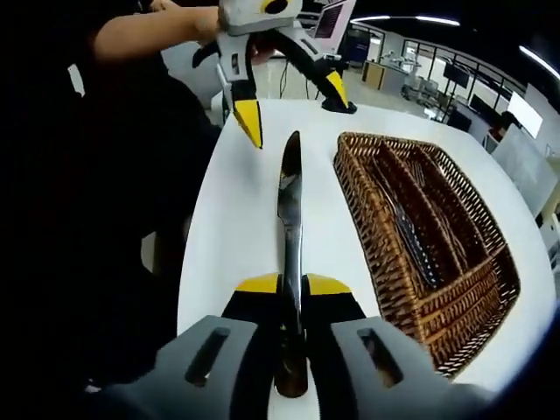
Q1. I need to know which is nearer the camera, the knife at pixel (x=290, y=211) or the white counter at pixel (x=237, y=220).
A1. The knife is closest.

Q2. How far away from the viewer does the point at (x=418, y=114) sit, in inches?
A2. Around 129.8 inches.

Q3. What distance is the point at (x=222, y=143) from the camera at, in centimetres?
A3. The depth is 33.1 centimetres.

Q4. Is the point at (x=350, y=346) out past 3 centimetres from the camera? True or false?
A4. True.

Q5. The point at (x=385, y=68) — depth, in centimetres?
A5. It's roughly 346.6 centimetres from the lens.

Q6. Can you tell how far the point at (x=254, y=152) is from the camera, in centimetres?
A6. The point at (x=254, y=152) sits about 31.3 centimetres away.

